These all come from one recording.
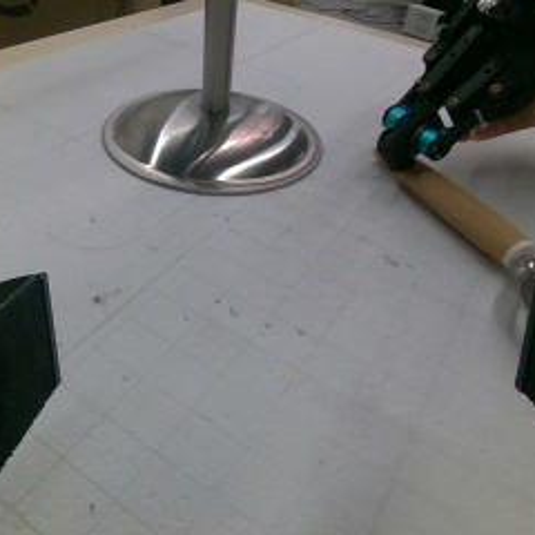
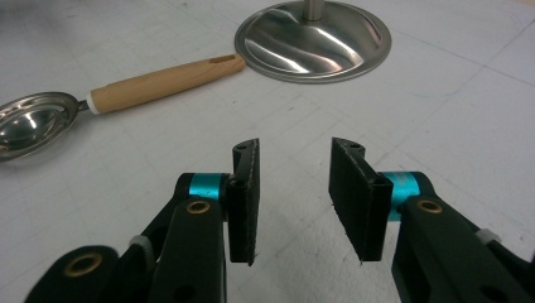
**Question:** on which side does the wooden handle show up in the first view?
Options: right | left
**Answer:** right

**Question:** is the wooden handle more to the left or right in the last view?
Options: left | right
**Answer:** left

